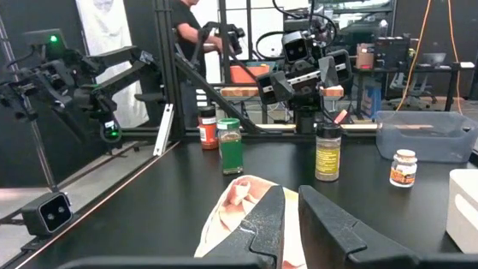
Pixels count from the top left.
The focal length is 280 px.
**Which horizontal direction in the frame leads the green-lidded jar near 230,123 to the spice jar near 328,131?**
right

**If the gripper were moved 7 inches forward, would its fingertips pass beyond the green-lidded jar near 230,123? (yes/no)**
no

